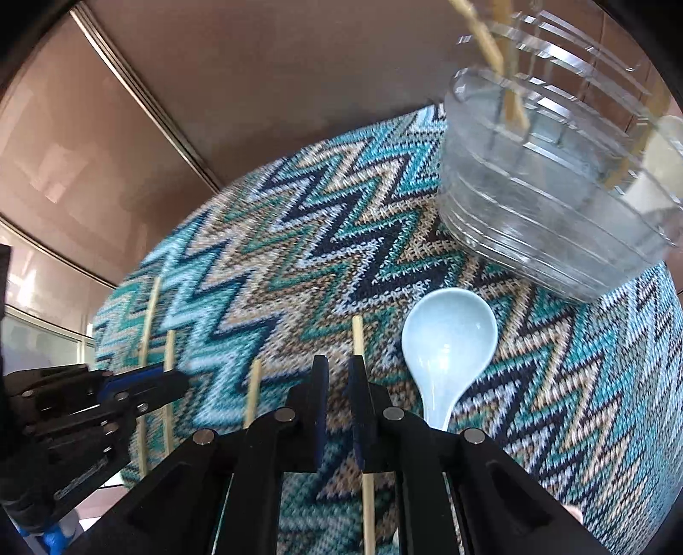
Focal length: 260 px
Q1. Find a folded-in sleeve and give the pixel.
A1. No folded-in sleeve in this image.

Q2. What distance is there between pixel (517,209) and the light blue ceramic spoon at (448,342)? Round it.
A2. 7 cm.

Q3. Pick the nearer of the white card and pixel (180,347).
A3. Not found.

